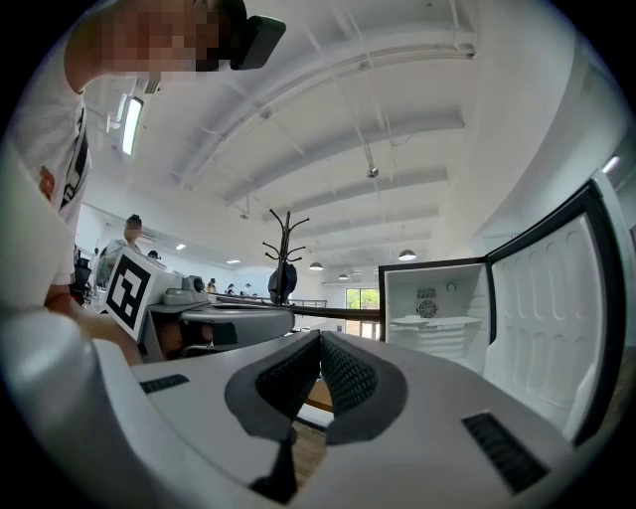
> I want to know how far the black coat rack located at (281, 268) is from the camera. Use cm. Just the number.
135.4
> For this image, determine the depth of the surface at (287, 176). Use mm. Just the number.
4030
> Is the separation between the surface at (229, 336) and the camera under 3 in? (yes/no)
No
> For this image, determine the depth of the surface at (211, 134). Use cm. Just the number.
235.8
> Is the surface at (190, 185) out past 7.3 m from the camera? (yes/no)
No
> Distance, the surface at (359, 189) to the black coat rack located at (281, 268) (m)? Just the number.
4.202
